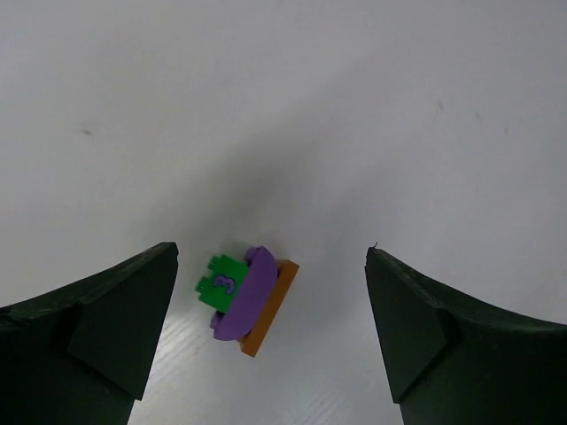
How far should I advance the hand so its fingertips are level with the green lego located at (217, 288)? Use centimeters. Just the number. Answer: 2.1
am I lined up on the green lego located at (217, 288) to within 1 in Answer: No.
